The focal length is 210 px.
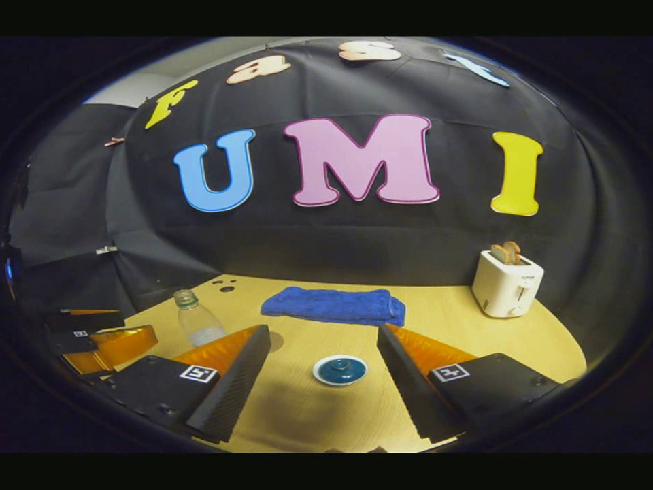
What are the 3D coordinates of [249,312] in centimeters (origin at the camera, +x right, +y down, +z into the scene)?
(-22.3, 21.9, 53.9)

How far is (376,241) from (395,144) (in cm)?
31.5

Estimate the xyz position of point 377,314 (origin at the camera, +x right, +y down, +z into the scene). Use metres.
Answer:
(0.122, 0.186, 0.455)

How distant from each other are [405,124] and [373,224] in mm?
339

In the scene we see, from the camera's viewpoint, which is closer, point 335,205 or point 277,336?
point 277,336

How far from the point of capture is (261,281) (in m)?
0.761

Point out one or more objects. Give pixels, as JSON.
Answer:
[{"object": "toaster", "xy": [507, 283]}]

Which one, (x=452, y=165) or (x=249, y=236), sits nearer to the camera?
(x=452, y=165)

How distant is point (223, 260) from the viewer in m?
0.757

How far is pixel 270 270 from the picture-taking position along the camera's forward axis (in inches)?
28.28

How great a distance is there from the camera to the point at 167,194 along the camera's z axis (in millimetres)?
630

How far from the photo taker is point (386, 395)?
230mm

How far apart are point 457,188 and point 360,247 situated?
346 mm

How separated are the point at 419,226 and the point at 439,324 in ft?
0.972

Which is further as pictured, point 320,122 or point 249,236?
point 249,236

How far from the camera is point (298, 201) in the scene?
57.1 cm

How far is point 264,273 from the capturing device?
2.421 feet

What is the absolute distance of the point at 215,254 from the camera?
2.464 ft
